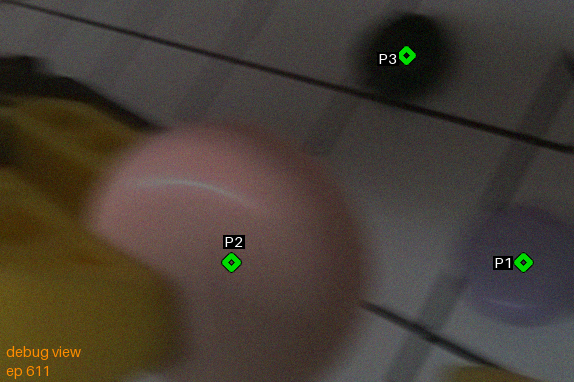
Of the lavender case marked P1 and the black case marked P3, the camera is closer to the lavender case.
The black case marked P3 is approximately 4.8 cm in width.
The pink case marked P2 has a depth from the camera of 11.1 cm.
